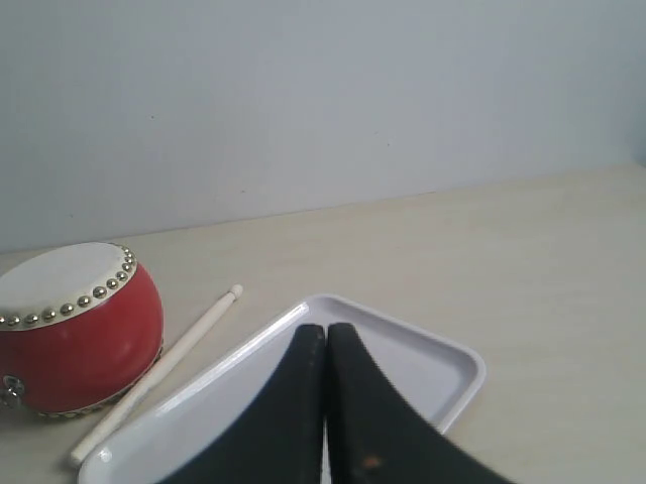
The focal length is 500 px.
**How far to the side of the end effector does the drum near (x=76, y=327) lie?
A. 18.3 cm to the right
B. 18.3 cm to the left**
B

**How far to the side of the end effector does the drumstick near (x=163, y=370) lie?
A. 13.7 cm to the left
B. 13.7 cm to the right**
A

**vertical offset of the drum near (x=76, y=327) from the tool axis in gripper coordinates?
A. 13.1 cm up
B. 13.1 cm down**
B

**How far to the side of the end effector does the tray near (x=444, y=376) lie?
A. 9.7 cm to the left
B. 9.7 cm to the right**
B

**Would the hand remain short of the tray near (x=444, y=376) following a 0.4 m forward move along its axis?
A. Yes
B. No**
B

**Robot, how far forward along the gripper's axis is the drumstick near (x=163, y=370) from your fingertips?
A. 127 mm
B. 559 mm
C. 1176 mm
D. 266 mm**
D

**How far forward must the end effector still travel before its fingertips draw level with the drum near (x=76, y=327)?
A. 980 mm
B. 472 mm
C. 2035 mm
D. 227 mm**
D

